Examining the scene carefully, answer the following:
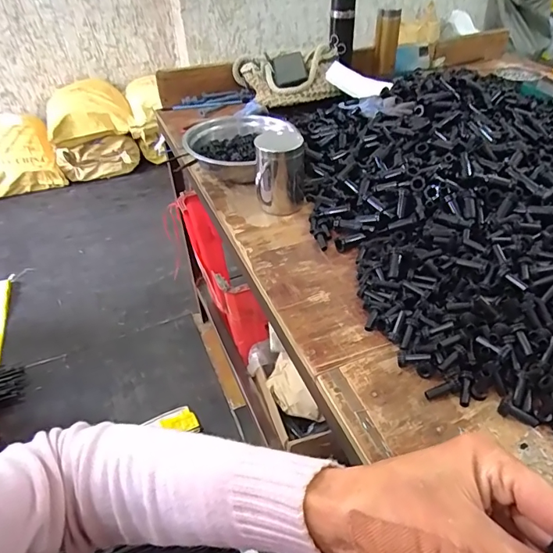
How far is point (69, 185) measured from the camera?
2.176 meters

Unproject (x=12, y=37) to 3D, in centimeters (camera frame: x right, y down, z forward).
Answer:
(-120.6, -109.6, 208.6)

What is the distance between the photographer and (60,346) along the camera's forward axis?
1.517m

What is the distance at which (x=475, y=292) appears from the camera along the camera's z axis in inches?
20.69

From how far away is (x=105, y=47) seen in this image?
92.20 inches

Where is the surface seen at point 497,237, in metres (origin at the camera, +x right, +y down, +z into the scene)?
(0.291, -0.052, 0.567)

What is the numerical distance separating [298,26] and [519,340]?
8.369ft

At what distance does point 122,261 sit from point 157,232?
0.713ft

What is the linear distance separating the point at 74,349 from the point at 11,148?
1249 mm

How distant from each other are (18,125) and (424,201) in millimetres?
2286

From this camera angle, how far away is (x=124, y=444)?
1.052 feet

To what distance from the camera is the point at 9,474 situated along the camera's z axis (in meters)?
0.302

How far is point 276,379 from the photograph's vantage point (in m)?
1.068

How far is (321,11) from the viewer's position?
8.222ft

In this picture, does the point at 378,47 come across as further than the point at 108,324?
No

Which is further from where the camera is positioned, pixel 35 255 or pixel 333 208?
pixel 35 255

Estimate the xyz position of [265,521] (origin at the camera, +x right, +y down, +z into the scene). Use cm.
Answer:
(-0.6, 13.5, 24.4)

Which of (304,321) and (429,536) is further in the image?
(304,321)

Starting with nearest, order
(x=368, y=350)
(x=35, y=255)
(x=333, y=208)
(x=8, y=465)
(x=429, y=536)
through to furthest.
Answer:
1. (x=429, y=536)
2. (x=8, y=465)
3. (x=368, y=350)
4. (x=333, y=208)
5. (x=35, y=255)

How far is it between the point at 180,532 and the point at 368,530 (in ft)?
0.470

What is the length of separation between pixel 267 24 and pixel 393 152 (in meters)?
2.038

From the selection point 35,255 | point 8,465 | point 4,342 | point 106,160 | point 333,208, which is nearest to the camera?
point 8,465

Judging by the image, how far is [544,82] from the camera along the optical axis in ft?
3.706
